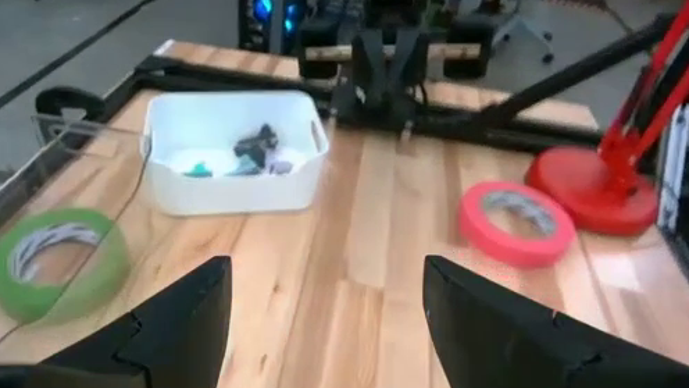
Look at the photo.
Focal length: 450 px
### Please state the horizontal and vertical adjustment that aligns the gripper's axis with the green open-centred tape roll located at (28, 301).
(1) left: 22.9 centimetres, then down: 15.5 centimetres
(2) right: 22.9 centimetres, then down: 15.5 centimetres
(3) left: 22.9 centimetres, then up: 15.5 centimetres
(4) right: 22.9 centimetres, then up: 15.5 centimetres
1

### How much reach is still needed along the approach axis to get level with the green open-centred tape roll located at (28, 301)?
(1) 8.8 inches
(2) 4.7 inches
1

